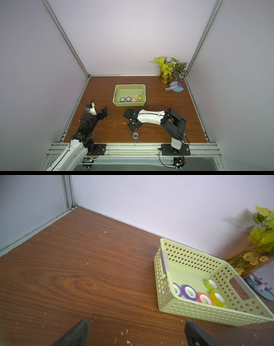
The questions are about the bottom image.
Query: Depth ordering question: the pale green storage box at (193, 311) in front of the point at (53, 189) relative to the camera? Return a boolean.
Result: True
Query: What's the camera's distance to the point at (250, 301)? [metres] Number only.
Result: 0.285
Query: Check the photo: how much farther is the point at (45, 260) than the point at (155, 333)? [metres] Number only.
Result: 0.031
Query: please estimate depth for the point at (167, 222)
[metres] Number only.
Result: 0.525
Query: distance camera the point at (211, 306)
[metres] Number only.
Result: 0.199
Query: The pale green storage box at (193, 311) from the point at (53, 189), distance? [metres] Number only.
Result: 0.601
